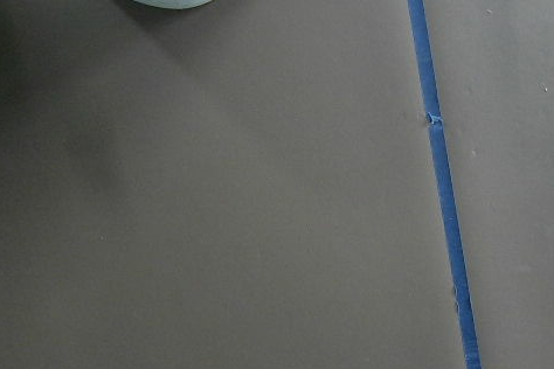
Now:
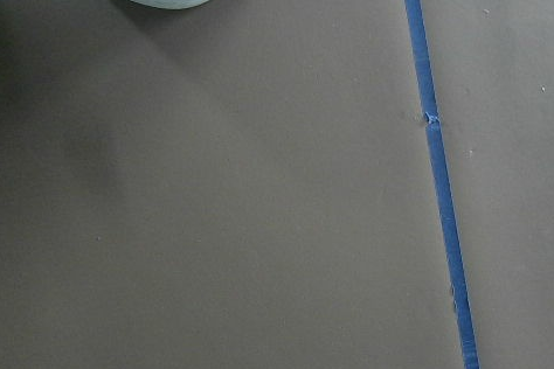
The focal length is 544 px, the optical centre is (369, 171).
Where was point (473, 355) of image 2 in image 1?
[475, 355]
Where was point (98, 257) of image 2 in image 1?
[101, 256]
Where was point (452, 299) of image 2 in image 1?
[454, 299]
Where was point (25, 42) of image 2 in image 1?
[27, 42]
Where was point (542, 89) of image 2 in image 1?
[545, 89]
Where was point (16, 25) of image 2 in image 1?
[19, 24]
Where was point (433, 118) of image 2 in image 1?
[435, 118]
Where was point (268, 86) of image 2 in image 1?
[270, 86]
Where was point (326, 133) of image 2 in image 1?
[329, 133]
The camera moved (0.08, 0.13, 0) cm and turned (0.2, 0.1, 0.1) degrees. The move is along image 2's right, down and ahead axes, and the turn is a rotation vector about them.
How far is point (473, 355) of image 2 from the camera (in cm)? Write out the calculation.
Match in image 1: (475, 355)
Lens distortion: small
Without the rotation = (475, 355) rotated by (-0.2, -0.1, -0.1) degrees = (474, 357)
Shift in y = 357 - 355 = 2 px, too small to triangulate
Estimated depth ≈ 37.5 cm
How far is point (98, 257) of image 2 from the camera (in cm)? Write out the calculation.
Match in image 1: (101, 256)
Lens distortion: small
Without the rotation = (101, 256) rotated by (-0.2, -0.1, -0.1) degrees = (100, 258)
Shift in x = 100 - 98 = 2 px, too small to triangulate
Estimated depth ≈ 37.0 cm
